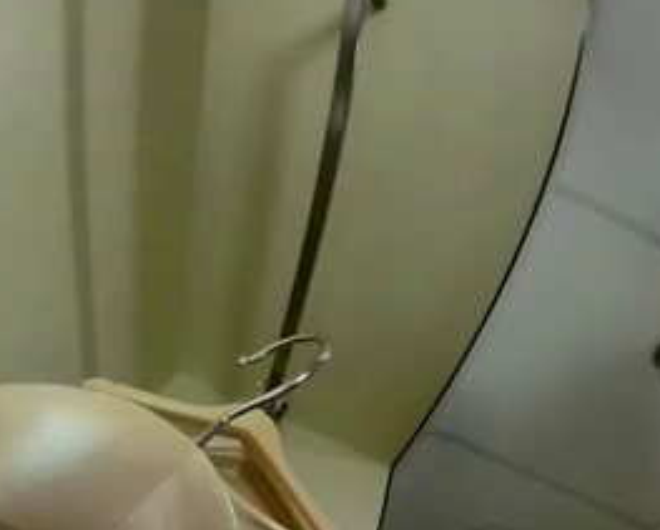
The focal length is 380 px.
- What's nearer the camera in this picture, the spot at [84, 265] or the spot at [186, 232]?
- The spot at [84, 265]
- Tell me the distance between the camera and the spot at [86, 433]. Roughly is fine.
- About 67 mm
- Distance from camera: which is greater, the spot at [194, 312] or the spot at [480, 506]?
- The spot at [480, 506]
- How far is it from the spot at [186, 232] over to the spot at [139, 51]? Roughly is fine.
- About 349 mm
